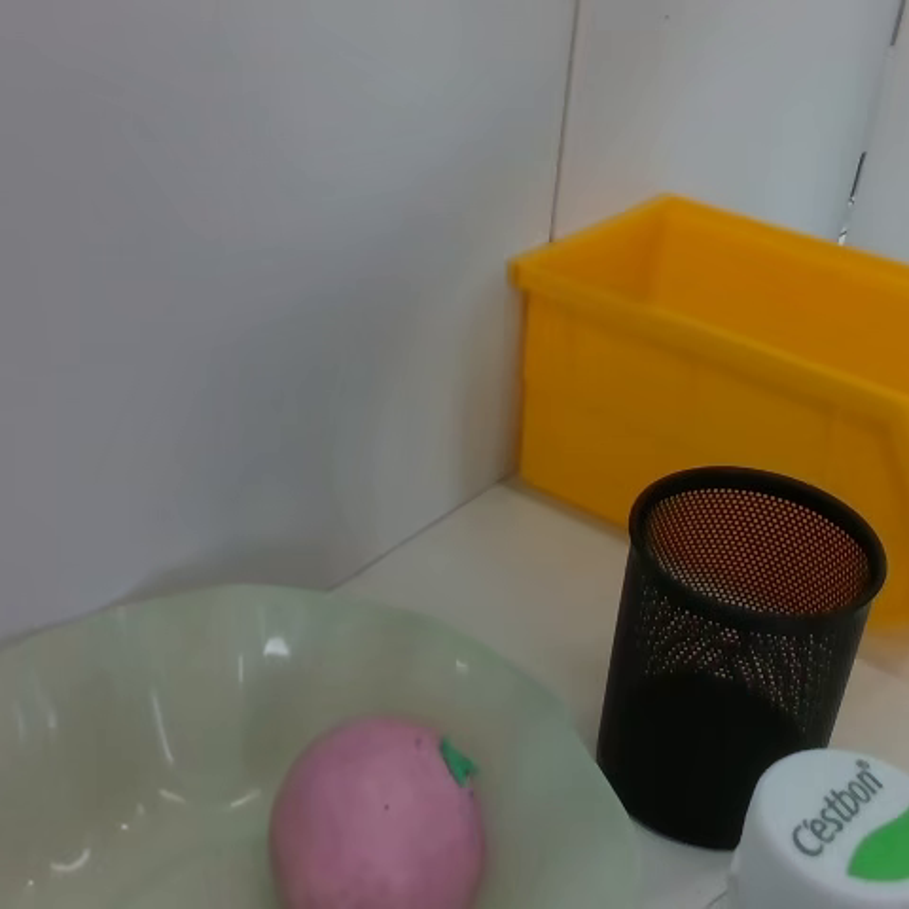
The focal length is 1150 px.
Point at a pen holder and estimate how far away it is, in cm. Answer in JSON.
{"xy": [754, 644], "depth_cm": 34.3}
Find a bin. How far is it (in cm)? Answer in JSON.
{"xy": [775, 379], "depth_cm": 45.5}
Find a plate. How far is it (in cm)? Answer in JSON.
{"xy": [112, 699], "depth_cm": 36.8}
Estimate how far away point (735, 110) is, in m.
0.646
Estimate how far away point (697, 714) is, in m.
0.366
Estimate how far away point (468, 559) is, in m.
0.519
